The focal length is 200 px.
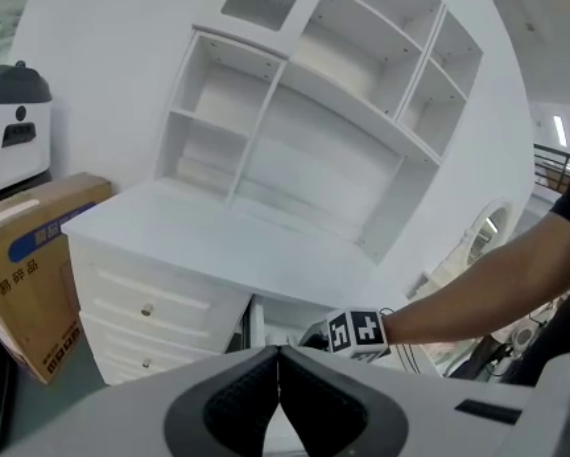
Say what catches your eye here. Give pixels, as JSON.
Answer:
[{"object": "cardboard box", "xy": [33, 285]}]

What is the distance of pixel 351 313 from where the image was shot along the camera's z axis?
0.271 metres

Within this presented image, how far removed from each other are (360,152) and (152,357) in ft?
3.579

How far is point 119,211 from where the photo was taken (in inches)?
14.61

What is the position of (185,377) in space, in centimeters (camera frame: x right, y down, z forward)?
(-3.8, 5.7, 6.0)

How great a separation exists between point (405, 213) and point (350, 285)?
1.564 ft

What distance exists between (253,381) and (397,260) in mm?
1326

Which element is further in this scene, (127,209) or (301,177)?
(301,177)

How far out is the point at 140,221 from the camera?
1.245 ft

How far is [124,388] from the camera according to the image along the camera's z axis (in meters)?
0.044

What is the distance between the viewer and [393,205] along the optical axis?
88.0 cm

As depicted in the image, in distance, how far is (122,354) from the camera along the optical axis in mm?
392

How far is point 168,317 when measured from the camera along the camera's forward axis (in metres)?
0.363

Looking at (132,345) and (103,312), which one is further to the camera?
(132,345)

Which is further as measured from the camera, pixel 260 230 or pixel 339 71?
pixel 339 71

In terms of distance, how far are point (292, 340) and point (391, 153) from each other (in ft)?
3.023

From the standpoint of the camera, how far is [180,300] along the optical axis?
35.0cm

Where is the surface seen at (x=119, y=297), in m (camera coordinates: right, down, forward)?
(-0.347, 0.139, 0.325)
